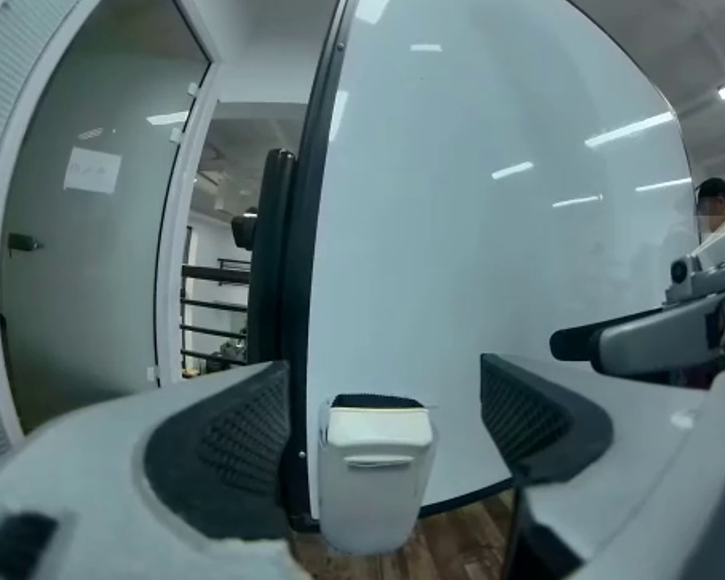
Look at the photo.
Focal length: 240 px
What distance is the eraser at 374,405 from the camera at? Roughly 0.133 meters
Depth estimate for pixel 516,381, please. Roughly 0.066 meters
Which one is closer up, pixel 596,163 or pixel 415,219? Pixel 415,219
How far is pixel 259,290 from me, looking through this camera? Roughly 0.145 meters
